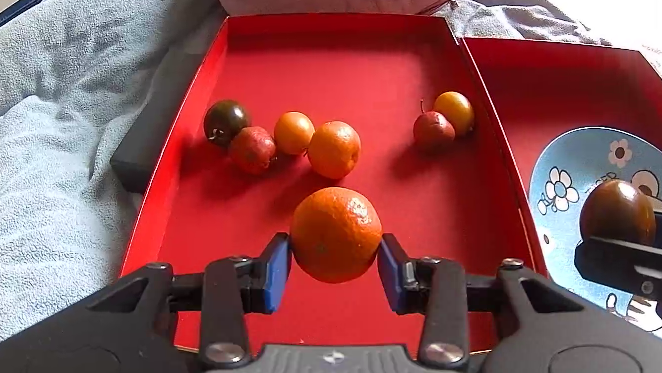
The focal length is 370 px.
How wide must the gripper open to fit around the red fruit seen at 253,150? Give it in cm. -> Looks like 3.2 cm.
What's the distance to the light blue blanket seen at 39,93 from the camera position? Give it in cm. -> 34.8 cm, roughly.
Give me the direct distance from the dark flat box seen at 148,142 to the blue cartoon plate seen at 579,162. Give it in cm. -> Straight line: 38.5 cm.
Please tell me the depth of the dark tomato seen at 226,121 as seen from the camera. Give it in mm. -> Around 269 mm.
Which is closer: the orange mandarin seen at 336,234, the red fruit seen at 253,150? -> The closer one is the orange mandarin.
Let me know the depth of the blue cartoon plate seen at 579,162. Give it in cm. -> 28.1 cm from the camera.
